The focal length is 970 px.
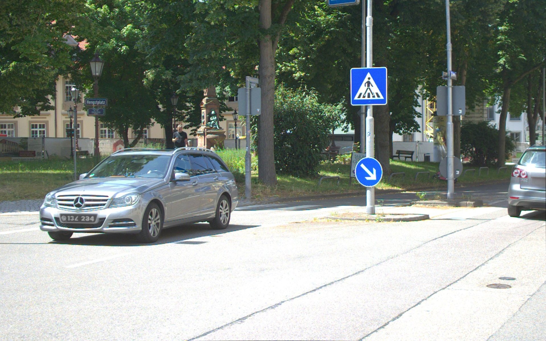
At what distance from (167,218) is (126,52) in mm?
43751

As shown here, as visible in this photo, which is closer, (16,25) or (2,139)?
(16,25)

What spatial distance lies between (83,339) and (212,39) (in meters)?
21.0

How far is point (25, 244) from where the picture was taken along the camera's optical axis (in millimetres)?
14301

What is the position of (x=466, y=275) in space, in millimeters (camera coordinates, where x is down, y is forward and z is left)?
(1291, 11629, -2336)

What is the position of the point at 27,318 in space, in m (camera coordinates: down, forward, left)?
(1.30, 8.42, 2.11)

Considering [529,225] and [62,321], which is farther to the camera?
[529,225]

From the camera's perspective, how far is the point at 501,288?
10796 mm

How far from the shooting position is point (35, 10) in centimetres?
2939

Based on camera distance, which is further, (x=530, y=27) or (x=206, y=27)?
(x=530, y=27)

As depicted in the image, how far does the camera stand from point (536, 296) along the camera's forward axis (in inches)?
402

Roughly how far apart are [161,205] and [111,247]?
1.25m

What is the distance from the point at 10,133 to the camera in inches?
2845

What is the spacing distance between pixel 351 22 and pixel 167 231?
21.7m

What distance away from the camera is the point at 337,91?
40.6 metres

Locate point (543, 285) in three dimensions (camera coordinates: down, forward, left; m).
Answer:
(1.33, 11.03, -3.08)

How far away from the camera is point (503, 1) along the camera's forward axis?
3811 centimetres

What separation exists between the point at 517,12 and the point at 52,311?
39671 mm

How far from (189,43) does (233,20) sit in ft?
6.28

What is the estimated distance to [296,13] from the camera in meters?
28.9

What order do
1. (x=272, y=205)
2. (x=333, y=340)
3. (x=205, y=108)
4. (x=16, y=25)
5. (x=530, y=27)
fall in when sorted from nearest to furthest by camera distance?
(x=333, y=340), (x=272, y=205), (x=16, y=25), (x=530, y=27), (x=205, y=108)

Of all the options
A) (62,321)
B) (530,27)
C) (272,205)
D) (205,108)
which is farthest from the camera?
(205,108)

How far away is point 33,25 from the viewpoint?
29599 mm
